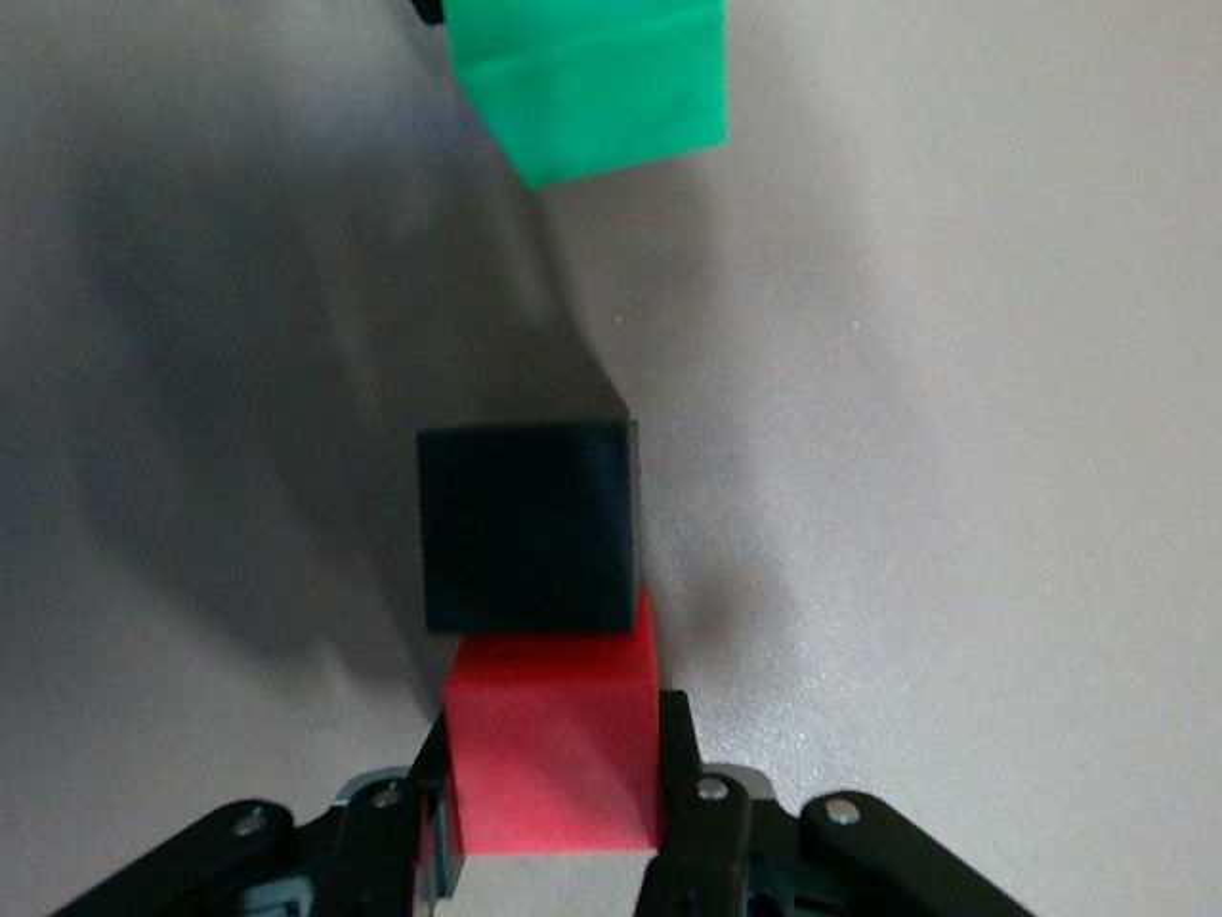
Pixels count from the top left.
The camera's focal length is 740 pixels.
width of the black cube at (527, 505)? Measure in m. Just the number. 0.036
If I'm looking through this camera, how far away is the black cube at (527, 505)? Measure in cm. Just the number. 12.4
